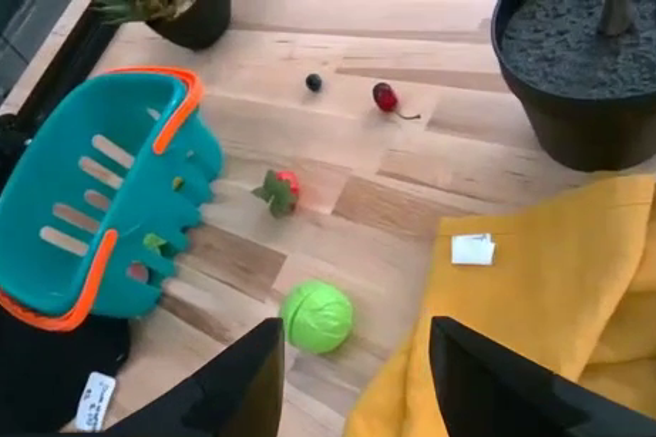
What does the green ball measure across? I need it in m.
0.047 m
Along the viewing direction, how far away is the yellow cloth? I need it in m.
0.239 m
